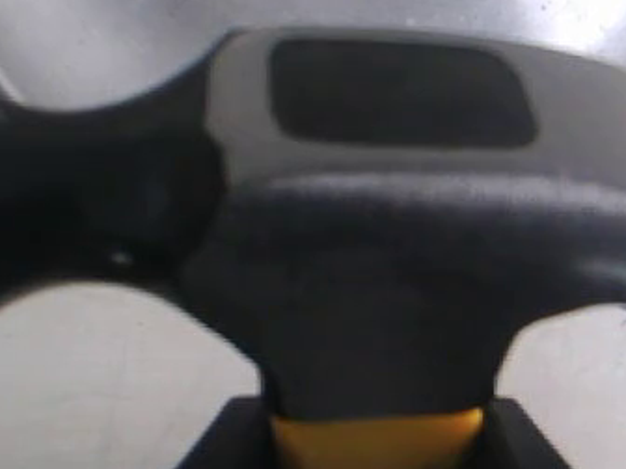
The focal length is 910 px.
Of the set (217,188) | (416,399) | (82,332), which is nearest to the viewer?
(217,188)

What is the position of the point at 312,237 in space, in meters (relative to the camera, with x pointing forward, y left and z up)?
(0.071, 0.000, 0.000)

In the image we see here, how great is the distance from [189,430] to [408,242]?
15.3 cm

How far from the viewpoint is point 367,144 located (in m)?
0.072

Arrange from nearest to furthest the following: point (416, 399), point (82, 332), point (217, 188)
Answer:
point (217, 188), point (416, 399), point (82, 332)

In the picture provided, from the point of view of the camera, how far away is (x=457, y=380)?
88mm

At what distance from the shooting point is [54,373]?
19.7 cm

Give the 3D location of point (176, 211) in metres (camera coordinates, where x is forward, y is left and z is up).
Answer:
(0.071, 0.010, 0.002)

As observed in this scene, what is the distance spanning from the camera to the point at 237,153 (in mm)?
70

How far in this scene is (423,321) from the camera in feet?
0.263

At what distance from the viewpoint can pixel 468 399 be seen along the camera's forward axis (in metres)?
0.091

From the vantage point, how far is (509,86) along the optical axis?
78 mm

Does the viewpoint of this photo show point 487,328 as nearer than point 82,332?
Yes

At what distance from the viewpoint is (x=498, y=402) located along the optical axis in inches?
4.37

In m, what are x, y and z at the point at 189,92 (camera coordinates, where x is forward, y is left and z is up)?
(0.075, 0.010, 0.012)

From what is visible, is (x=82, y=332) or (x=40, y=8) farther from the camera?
(x=82, y=332)

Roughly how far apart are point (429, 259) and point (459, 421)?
0.027 m

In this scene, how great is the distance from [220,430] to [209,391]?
109 millimetres

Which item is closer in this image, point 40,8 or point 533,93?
point 533,93

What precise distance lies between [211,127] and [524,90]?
0.027m

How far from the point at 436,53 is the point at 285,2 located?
0.106 metres

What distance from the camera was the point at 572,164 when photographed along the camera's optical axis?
0.074m

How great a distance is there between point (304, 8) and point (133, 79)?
0.120 ft
